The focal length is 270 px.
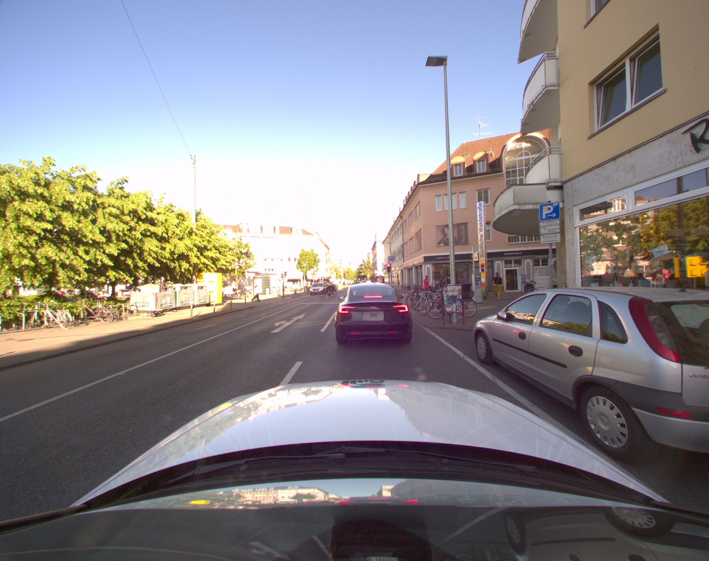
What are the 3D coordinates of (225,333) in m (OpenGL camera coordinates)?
(-4.36, -1.74, -8.62)

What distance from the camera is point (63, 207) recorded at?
37.0 feet

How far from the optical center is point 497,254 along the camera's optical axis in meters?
24.9

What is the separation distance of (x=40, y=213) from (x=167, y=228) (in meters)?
6.29

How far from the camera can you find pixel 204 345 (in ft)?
22.5

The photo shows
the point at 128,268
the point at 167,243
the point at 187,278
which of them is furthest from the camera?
the point at 187,278

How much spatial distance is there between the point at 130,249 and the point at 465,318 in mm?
16628

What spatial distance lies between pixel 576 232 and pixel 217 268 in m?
22.6

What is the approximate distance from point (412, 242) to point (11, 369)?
103 ft

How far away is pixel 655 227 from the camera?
10.8m

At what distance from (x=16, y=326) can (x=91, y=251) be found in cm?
365

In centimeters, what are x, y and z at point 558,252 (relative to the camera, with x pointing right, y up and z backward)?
(808, 108, -1077)

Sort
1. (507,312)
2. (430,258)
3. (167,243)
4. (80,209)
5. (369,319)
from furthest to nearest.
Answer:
1. (430,258)
2. (167,243)
3. (80,209)
4. (369,319)
5. (507,312)

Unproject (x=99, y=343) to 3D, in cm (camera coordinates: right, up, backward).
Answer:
(-781, -190, -797)

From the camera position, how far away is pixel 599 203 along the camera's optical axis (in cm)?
848

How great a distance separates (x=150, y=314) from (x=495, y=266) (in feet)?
86.7

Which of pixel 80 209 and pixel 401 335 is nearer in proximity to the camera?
pixel 401 335

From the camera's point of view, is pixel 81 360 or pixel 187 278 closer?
pixel 81 360

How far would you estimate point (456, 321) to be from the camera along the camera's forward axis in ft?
27.9

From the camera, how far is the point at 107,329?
9.91 meters

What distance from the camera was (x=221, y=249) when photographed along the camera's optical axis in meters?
21.6

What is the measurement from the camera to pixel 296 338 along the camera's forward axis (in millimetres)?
7087

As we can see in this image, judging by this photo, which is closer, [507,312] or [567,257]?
[507,312]
